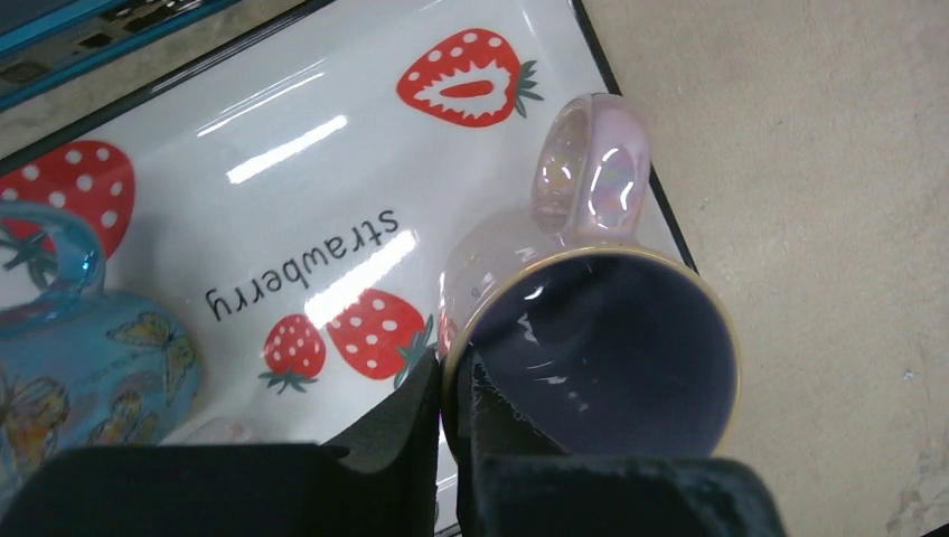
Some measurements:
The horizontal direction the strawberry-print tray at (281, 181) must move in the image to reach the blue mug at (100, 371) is left.
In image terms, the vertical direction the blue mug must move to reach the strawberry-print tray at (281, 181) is up.
